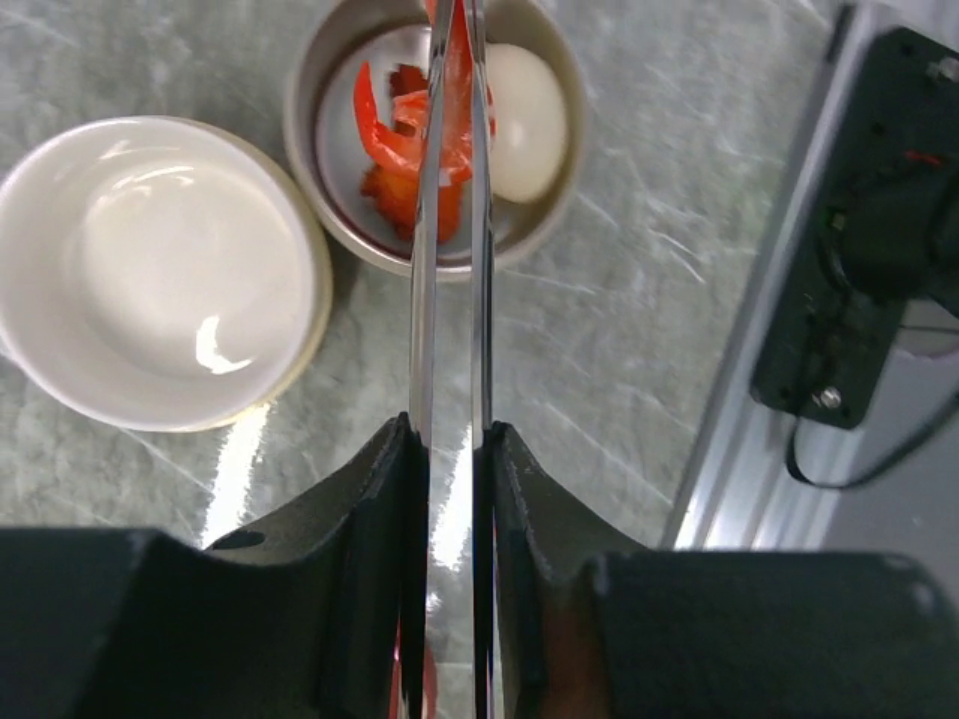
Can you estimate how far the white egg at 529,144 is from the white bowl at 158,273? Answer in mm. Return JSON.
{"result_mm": 161}
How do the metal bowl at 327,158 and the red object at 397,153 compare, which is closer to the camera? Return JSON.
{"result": "red object"}
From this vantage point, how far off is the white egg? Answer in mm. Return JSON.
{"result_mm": 231}
